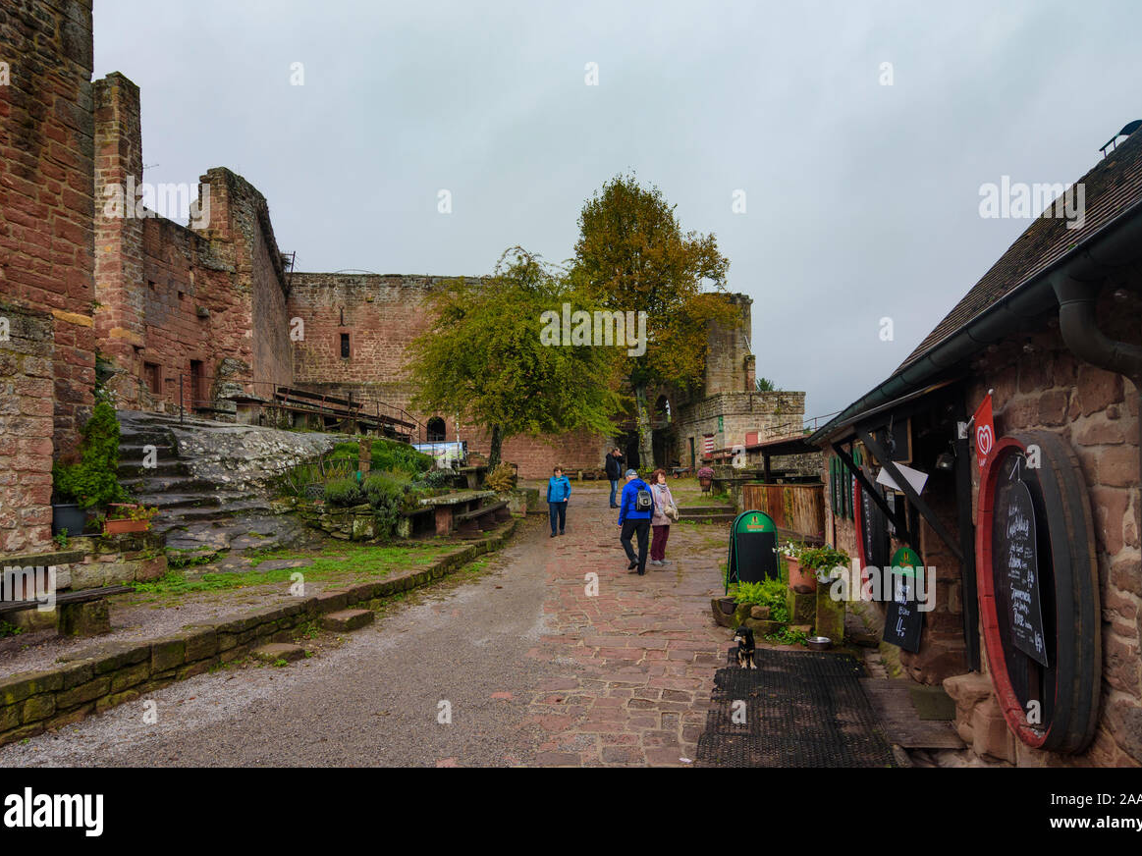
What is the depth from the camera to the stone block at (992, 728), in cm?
346.3
